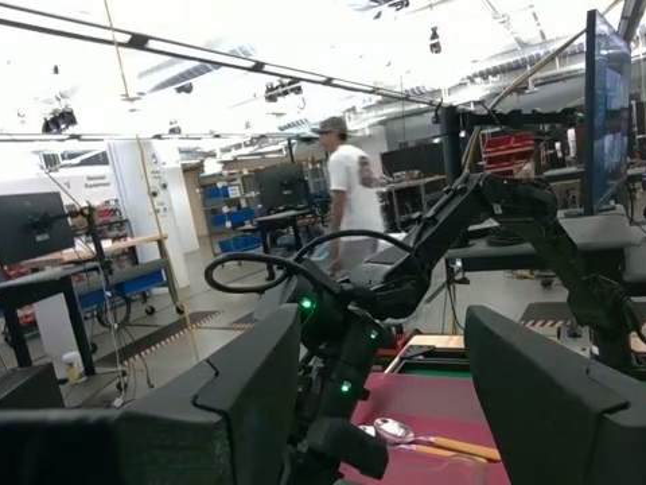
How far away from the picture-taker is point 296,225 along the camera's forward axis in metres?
4.692

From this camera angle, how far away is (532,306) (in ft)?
10.850

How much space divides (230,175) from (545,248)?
18.021ft

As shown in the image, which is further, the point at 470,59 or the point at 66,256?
the point at 470,59

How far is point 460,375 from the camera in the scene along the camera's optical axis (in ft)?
2.604

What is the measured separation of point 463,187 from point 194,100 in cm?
547.5

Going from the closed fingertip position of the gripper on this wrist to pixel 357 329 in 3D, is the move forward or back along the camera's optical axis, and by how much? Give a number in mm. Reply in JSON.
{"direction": "forward", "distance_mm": 325}

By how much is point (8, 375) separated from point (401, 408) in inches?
96.49

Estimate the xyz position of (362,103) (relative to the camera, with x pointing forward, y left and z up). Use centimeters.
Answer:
(557.6, -51.6, 178.4)

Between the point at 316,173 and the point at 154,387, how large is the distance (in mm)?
3386

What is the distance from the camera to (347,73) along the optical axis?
5.142m

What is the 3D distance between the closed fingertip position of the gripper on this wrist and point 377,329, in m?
0.346

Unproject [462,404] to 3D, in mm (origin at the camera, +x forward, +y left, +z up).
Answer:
(648, -212, -246)

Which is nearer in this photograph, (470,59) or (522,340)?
(522,340)

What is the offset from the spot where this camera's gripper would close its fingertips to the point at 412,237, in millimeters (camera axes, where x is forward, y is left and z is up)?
(386, -87, 25)

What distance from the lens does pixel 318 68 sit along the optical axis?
4.982 meters

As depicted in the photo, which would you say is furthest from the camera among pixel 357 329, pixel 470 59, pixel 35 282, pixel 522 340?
pixel 470 59

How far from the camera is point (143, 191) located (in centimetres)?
525.5

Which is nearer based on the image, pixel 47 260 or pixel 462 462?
pixel 462 462

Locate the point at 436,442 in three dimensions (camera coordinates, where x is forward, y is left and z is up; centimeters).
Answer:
(59.9, -16.0, -28.0)

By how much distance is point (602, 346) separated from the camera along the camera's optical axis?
694 millimetres

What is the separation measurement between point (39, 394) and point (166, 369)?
1.167 meters

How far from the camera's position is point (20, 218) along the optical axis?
2847mm

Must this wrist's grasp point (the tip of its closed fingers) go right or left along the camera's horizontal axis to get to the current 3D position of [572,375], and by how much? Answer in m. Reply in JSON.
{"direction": "right", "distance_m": 0.024}

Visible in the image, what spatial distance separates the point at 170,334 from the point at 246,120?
2.848 meters

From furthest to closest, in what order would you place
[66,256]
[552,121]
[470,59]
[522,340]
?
[470,59] > [66,256] > [552,121] > [522,340]

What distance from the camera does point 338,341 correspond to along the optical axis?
0.428 meters
